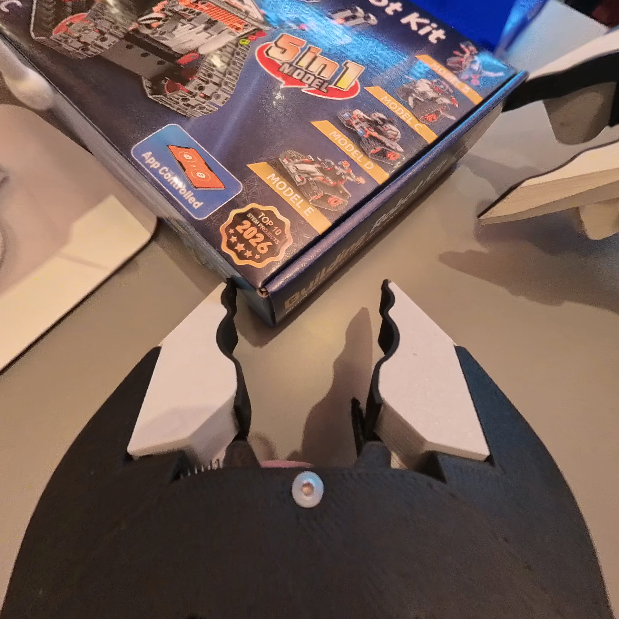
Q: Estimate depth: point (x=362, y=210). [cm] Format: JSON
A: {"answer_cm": 13}
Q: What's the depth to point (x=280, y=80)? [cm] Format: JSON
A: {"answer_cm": 14}
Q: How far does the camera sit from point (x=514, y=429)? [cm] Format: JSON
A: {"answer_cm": 6}
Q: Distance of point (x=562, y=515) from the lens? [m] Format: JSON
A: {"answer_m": 0.05}
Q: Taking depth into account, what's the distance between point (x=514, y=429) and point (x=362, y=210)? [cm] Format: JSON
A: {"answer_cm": 10}
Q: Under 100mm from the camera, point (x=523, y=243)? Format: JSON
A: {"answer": false}
